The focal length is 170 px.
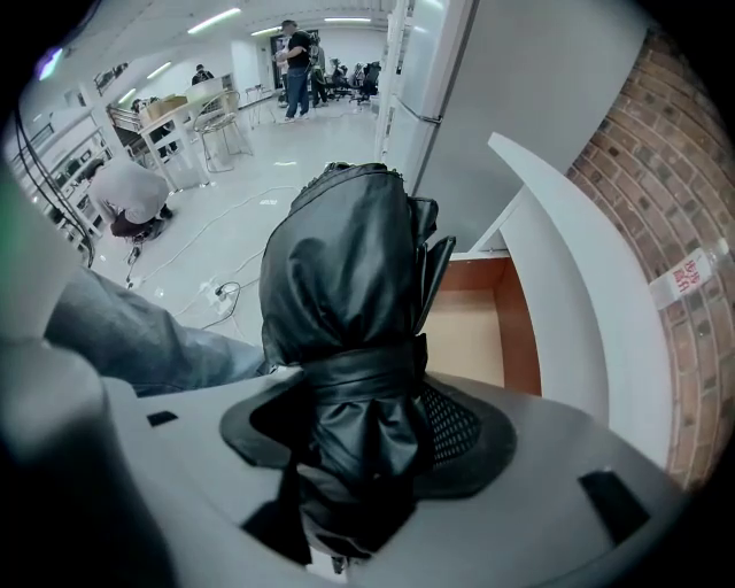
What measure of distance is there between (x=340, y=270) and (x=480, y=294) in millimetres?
290

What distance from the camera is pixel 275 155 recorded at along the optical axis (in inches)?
52.81

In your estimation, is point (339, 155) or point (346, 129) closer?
point (339, 155)

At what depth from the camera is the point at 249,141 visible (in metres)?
1.504

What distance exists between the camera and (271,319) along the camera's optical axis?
0.274 ft

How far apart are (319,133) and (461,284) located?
8.023ft

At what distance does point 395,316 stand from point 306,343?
0.144 ft

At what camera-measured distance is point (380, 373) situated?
0.070m

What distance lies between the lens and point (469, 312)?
0.899ft

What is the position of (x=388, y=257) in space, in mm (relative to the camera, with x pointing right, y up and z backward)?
(8, 12, -73)

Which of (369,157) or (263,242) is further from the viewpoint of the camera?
(369,157)

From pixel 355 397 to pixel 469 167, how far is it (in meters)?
0.586

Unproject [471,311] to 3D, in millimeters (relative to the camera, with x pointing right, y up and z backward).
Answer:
(178, -45, -273)

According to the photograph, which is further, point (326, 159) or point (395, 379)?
point (326, 159)

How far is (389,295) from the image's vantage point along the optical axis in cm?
7.3

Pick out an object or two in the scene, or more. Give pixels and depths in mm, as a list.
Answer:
- black folded umbrella (343, 287): 74 mm

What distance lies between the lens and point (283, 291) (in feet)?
0.256

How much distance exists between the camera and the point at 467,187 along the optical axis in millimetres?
457
